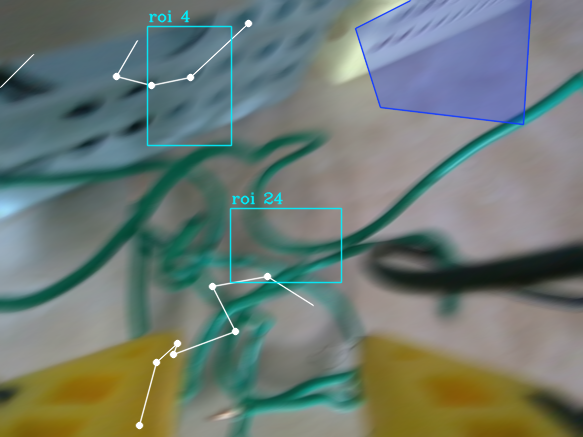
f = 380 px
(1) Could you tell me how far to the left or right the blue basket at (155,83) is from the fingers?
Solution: left by 2.9 centimeters
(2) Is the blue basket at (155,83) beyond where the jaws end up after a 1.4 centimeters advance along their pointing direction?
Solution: yes
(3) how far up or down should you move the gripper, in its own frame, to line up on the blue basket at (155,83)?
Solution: up by 5.9 centimeters
